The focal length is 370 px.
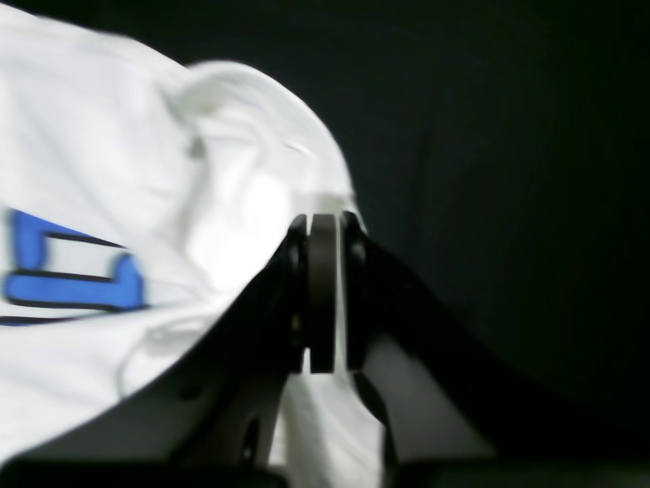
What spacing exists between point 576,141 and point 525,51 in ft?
0.28

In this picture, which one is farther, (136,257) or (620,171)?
(620,171)

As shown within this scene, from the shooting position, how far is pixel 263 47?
0.809ft

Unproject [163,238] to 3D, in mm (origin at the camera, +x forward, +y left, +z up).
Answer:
(217, 93, 3)

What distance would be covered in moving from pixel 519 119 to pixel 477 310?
0.15m

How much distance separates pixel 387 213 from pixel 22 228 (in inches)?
8.37

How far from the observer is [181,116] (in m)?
0.23

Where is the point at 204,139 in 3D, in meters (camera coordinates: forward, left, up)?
(0.228, 0.074, 0.064)

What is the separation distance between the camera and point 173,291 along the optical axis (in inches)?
8.48

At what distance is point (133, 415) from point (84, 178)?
0.20m

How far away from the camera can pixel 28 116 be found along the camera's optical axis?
209 millimetres

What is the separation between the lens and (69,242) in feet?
0.68

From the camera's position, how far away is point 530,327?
270 mm

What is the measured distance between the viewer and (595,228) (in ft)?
0.97

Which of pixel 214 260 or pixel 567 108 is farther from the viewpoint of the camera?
pixel 567 108

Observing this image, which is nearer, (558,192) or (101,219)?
(101,219)

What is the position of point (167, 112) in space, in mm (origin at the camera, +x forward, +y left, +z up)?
(225, 94, 79)

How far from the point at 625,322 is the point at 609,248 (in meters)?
0.06

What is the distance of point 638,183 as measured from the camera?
0.31m

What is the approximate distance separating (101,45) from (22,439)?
221 millimetres

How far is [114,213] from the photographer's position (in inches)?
8.37
